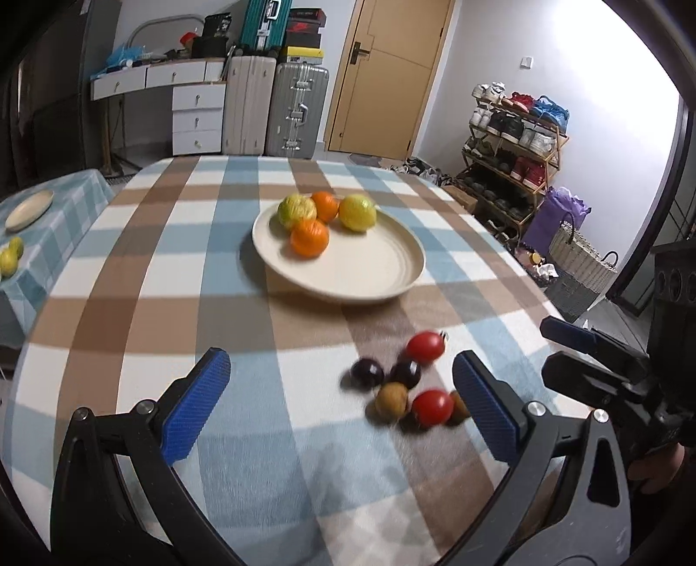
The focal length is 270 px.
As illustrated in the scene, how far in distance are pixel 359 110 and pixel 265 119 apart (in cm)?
135.3

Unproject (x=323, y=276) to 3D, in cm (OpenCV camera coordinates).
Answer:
(-2.0, 0.2, 30.4)

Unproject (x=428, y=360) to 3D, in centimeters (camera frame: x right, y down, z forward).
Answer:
(8.2, 8.2, 23.6)

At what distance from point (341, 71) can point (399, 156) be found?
1344mm

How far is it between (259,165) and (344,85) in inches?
100.20

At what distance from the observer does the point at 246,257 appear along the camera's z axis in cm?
31.0

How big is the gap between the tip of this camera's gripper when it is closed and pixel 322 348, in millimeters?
111

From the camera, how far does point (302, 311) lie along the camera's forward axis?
266 millimetres

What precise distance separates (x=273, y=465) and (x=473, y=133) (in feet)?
8.519

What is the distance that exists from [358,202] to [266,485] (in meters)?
0.360

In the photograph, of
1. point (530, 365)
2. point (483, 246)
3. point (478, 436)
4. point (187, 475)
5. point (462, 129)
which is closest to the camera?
point (187, 475)

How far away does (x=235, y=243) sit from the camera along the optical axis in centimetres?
32.6

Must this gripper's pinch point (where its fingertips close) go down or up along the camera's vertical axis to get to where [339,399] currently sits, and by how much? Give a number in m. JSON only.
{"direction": "down", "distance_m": 0.066}

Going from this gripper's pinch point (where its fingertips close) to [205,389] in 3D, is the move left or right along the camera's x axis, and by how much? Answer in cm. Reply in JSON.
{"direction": "left", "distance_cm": 5.1}

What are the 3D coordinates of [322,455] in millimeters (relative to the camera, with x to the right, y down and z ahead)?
(-14, 129, 160)

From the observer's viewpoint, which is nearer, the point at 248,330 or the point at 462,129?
the point at 248,330

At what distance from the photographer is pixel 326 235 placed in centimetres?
32.7

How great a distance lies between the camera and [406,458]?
0.556 feet

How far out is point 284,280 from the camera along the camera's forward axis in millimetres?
296

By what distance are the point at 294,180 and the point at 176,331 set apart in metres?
0.390

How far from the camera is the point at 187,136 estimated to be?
1.585 meters

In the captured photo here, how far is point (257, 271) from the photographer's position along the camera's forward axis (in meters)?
0.297

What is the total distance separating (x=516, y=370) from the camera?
25.6cm

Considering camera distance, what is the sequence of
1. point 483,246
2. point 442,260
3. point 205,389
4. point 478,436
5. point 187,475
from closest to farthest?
1. point 205,389
2. point 187,475
3. point 478,436
4. point 442,260
5. point 483,246

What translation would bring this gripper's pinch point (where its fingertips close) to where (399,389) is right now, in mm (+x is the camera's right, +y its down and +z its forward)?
(46, 57, 66)

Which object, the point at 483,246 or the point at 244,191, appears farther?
the point at 483,246

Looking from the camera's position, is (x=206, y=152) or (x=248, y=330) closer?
(x=248, y=330)
